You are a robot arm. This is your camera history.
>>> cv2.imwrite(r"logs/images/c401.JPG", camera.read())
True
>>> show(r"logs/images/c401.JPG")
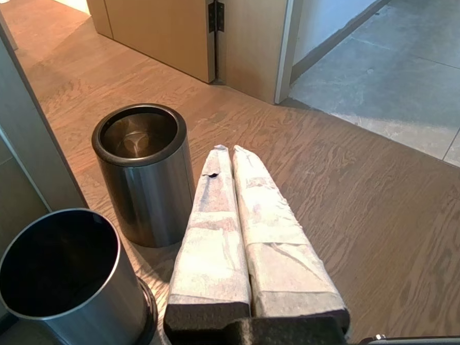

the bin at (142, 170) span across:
20 cm
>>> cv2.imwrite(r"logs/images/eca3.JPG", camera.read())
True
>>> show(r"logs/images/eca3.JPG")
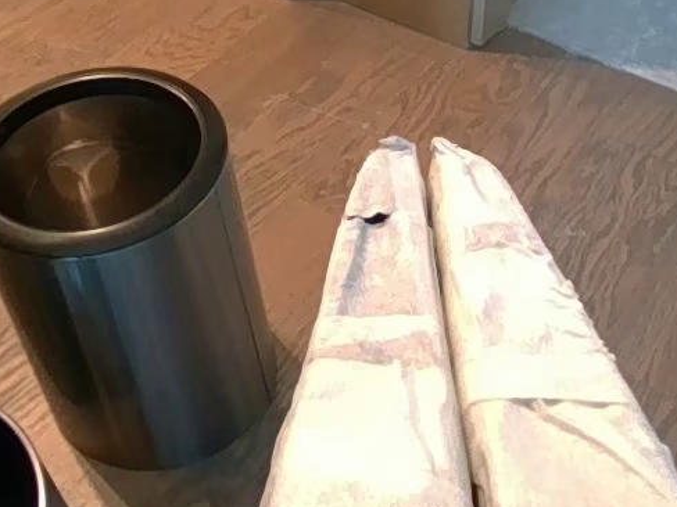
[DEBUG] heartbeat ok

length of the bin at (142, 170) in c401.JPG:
37 cm
